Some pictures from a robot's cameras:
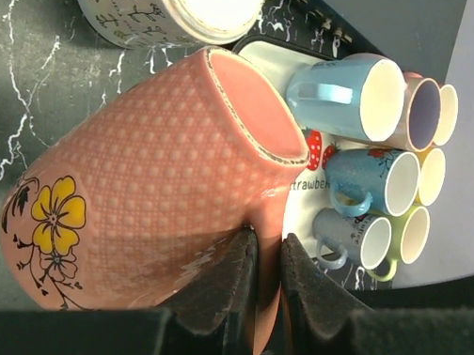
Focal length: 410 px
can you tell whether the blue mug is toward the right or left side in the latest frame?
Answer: right
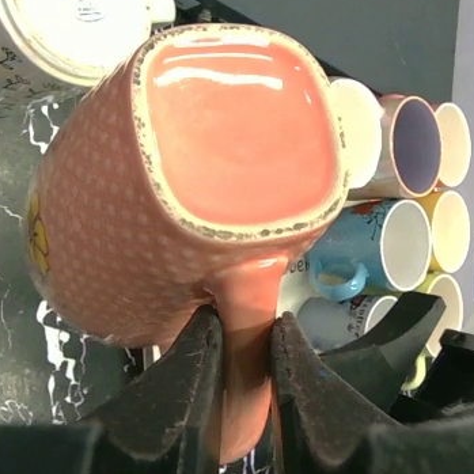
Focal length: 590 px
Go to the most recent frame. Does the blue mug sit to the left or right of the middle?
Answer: right
